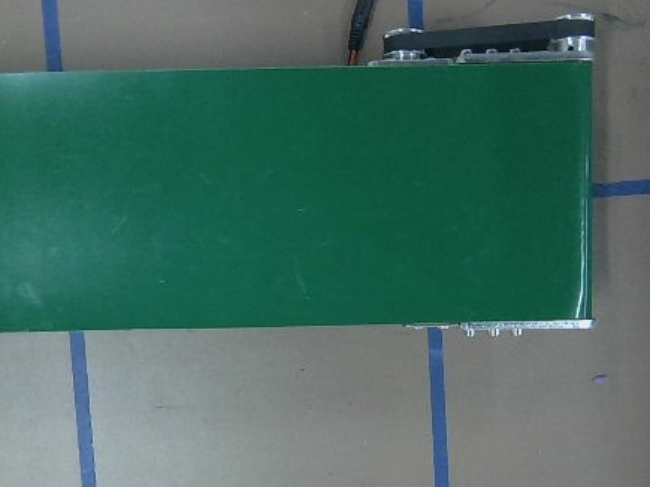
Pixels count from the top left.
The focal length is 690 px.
1. The surface at (344, 399) — depth?
~0.472 metres
2. Distance of the surface at (169, 97) relative to the surface at (616, 212)?
~0.304 metres
3. I want to know how far the surface at (616, 212) is from the camera.
~0.473 metres
4. Estimate the distance between the camera and the surface at (320, 182).
~0.407 metres
5. Give the depth of the surface at (393, 103) relative to the camera.
~0.405 metres
